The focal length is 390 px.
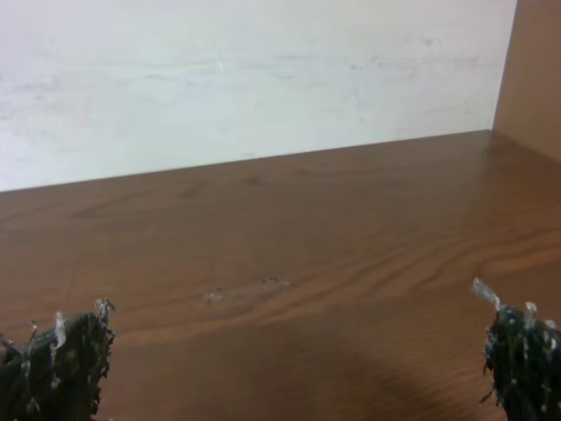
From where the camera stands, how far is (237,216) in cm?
47.3

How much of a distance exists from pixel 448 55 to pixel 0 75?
0.65 m

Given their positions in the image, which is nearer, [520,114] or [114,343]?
[114,343]

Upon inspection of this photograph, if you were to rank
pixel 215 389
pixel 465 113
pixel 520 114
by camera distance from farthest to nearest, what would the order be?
1. pixel 465 113
2. pixel 520 114
3. pixel 215 389

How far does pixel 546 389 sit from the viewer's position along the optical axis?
7.1 cm

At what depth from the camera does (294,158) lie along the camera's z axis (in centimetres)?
61.6

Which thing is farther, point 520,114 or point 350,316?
point 520,114

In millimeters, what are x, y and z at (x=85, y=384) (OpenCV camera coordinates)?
(-44, 40, 88)

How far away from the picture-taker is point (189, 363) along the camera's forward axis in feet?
0.96

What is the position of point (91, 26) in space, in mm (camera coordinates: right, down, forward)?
(-240, -235, 491)

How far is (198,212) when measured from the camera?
48.6cm

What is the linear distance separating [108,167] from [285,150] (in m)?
0.27

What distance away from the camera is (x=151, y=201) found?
519mm

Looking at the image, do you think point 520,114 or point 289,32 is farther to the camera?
point 520,114

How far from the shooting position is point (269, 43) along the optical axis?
0.55m

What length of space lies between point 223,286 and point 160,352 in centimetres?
8.5

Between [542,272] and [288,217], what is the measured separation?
0.875 ft

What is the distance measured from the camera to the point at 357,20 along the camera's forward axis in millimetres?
556

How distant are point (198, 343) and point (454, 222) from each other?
312mm

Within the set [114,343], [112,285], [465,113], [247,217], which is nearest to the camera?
[114,343]

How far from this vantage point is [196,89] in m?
0.56

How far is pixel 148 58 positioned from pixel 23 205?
26.1 cm

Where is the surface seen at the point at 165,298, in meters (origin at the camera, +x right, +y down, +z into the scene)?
(-0.106, 0.081, 0.356)
